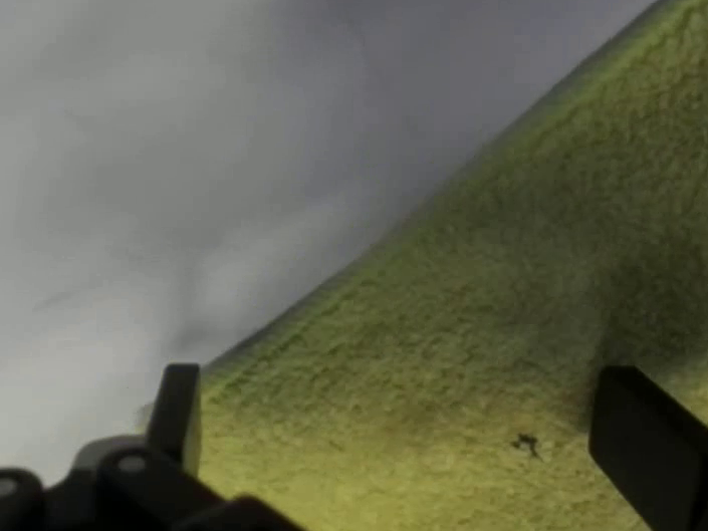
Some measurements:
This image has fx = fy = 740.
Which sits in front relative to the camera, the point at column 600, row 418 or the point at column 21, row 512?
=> I'd say the point at column 21, row 512.
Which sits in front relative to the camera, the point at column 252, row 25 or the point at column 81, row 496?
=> I'd say the point at column 81, row 496.
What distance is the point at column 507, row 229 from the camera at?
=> It's 6.4 inches away.
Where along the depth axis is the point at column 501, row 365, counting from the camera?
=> 6.8 inches from the camera.
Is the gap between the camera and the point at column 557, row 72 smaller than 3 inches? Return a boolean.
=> False
